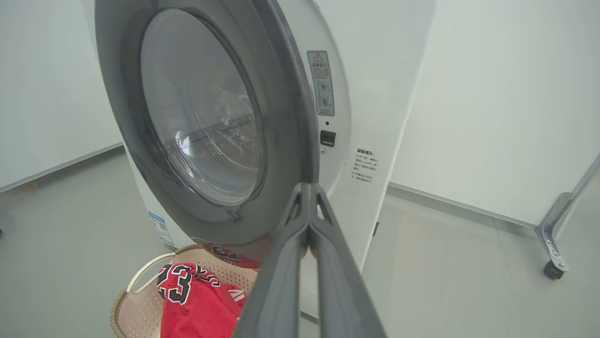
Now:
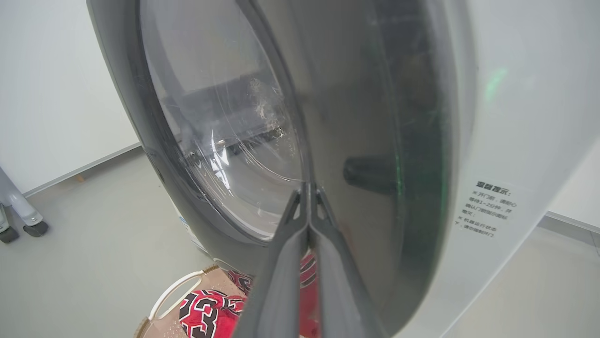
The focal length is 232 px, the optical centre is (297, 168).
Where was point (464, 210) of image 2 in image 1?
[354, 167]
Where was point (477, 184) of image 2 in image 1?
[357, 150]
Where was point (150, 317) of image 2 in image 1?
[127, 290]
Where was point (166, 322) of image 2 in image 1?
[141, 298]
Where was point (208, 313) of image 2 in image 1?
[184, 276]
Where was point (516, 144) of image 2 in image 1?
[371, 126]
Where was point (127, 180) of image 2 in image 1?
[85, 187]
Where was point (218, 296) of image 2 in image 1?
[192, 264]
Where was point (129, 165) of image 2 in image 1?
[86, 172]
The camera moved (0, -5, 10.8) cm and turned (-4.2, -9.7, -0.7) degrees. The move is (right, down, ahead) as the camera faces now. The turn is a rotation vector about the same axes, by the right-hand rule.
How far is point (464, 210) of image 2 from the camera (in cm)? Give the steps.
Same point in image 1: (354, 167)
Lens distortion: small
Corrected for the turn = (354, 167) rotated by (4.2, 9.7, 0.7) degrees = (398, 150)
Disparity in x = 398 − 464 = -66 px
Pixels from centre = 398 − 297 = 101 px
Depth = (focal length × move right − pixels from centre × move ahead) ÷ disparity = (232 × 0 − 101 × 10.8) ÷ (-66) = (0 − 1090.8) ÷ (-66) = -1090.8 ÷ (-66) = 16.5 cm
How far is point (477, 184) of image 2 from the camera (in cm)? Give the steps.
Same point in image 1: (357, 150)
Lens distortion: small
Corrected for the turn = (357, 150) rotated by (4.2, 9.7, 0.7) degrees = (402, 132)
Disparity in x = 402 − 477 = -75 px
Pixels from centre = 402 − 297 = 105 px
Depth = (focal length × move right − pixels from centre × move ahead) ÷ disparity = (232 × 0 − 105 × 10.8) ÷ (-75) = (0 − 1134) ÷ (-75) = -1134 ÷ (-75) = 15.1 cm
